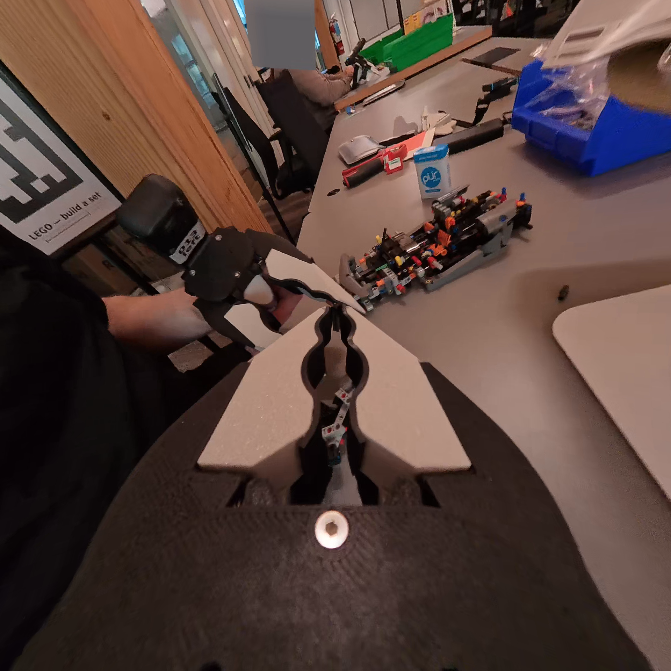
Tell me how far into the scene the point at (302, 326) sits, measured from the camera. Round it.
It's about 11 centimetres away.

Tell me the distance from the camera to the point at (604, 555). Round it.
Looks like 15 centimetres.

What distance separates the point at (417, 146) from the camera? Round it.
Approximately 66 centimetres.

